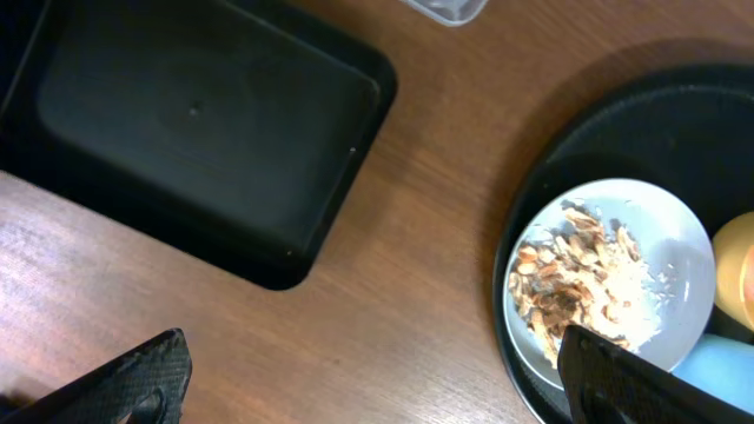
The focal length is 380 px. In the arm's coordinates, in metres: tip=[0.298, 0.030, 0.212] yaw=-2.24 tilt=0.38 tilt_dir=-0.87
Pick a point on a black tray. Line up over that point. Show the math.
Black tray: pixel (194, 110)
Spot straight below the gripper: (355, 232)
Error right in the picture ≈ -0.126 m
Error up in the picture ≈ 0.097 m
Picture right, in the arm's axes = (cos(yaw), sin(yaw)) = (cos(-2.24), sin(-2.24)) = (-0.620, -0.784)
Picture up, in the arm's axes = (-sin(yaw), cos(yaw)) = (0.784, -0.620)
Move = error right · picture right + error up · picture up = -0.126 · (-0.620, -0.784) + 0.097 · (0.784, -0.620) = (0.154, 0.039) m
New position = tip + move = (0.298, 0.030) + (0.154, 0.039) = (0.452, 0.069) m
Distance to move = √(0.154² + 0.039²) = 0.159 m
Lined up before moving (within 0.02 m)? 0.159 ≥ 0.02, so no
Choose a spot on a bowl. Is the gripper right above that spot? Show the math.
Bowl: pixel (627, 201)
Spot straight below the gripper: (355, 232)
Error right in the picture ≈ 0.233 m
Error up in the picture ≈ 0.028 m
Picture right, in the arm's axes = (cos(yaw), sin(yaw)) = (cos(-2.24), sin(-2.24)) = (-0.620, -0.784)
Picture up, in the arm's axes = (-sin(yaw), cos(yaw)) = (0.784, -0.620)
Move = error right · picture right + error up · picture up = 0.233 · (-0.620, -0.784) + 0.028 · (0.784, -0.620) = (-0.123, -0.200) m
New position = tip + move = (0.298, 0.030) + (-0.123, -0.200) = (0.175, -0.170) m
Distance to move = √((-0.123)² + (-0.200)²) = 0.235 m
Lined up (within 0.02 m)? 0.235 ≥ 0.02, so no
